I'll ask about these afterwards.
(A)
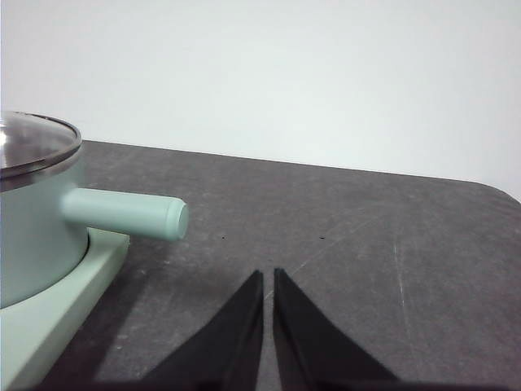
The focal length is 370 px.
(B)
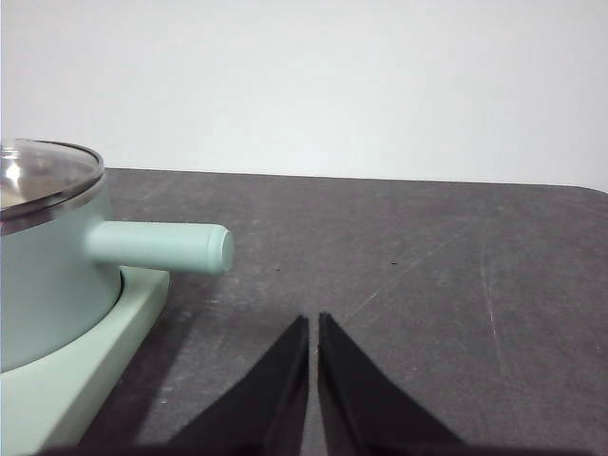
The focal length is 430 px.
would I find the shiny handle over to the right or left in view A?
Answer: left
